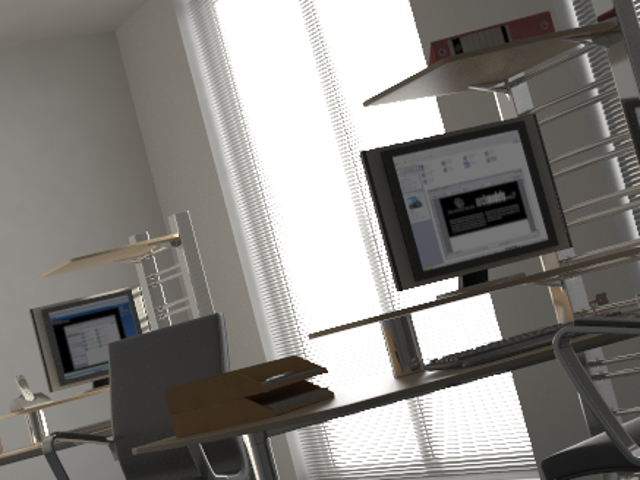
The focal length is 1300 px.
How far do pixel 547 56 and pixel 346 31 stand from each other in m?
2.52

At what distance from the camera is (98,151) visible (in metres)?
7.70

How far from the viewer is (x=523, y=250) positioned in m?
3.44

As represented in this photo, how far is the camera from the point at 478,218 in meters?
3.41

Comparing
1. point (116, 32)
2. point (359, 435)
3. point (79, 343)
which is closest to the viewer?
point (79, 343)

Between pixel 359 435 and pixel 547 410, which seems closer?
pixel 547 410

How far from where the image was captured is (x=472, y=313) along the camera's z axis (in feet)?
19.1

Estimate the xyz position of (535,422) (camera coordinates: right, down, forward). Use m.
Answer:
(0.88, 0.74, 5.32)

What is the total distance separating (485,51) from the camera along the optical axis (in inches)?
130

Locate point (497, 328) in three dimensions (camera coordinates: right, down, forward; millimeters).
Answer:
(773, 387, 5701)

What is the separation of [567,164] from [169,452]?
5.97 feet

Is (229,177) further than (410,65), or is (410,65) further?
(229,177)

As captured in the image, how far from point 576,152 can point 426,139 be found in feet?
1.68

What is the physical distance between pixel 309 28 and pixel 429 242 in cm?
315

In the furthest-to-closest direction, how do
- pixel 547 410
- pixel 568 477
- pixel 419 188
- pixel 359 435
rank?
1. pixel 359 435
2. pixel 547 410
3. pixel 419 188
4. pixel 568 477

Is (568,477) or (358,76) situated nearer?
(568,477)

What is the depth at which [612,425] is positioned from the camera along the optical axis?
7.82 feet

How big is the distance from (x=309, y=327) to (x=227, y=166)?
3.32 ft

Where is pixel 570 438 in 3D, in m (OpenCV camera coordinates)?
(0.99, 0.78, 5.16)

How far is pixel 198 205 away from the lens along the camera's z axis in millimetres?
7422

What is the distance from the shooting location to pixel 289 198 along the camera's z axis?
6.76 meters

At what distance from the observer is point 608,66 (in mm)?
4741

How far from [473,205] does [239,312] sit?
3958 millimetres
